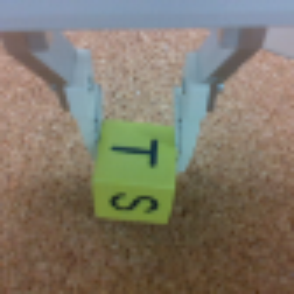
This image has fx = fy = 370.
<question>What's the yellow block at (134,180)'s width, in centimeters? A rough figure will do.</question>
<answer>3 centimeters</answer>
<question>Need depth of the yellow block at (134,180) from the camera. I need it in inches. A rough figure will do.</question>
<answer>6 inches</answer>
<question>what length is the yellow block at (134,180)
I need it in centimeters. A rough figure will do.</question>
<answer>5 centimeters</answer>
